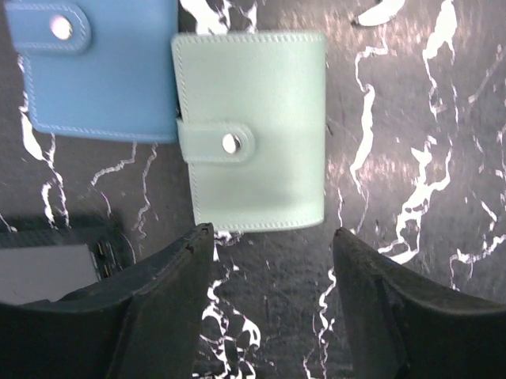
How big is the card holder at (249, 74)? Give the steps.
Physical size ≈ 10.3 cm
Edge pixels: (248, 34), (248, 231)
Size in pixels = 231 − 34 = 197 px
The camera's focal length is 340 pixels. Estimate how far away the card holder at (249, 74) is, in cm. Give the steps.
Distance = focal length × physical size / size in pixels = 340 × 10.3 / 197 = 17.8 cm
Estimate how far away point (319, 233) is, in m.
0.23
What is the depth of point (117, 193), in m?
0.21
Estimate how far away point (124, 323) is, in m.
0.06
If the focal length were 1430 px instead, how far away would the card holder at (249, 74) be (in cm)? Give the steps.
Distance = focal length × physical size / size in pixels = 1430 × 10.3 / 197 = 74.8 cm
